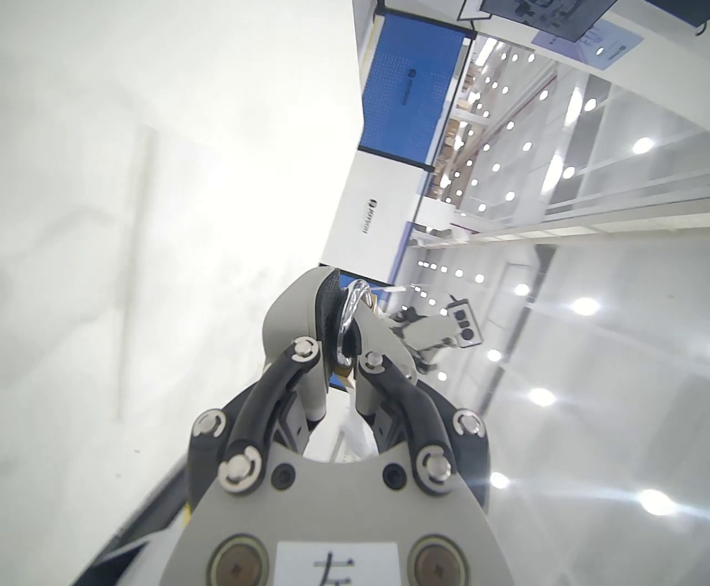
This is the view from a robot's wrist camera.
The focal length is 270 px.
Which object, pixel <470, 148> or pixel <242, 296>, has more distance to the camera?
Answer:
pixel <470, 148>
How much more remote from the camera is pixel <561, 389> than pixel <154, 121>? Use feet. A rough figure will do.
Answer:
22
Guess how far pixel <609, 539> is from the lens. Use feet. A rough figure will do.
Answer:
16
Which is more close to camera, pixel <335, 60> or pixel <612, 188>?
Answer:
pixel <335, 60>
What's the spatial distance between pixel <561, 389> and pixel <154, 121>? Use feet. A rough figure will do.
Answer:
31
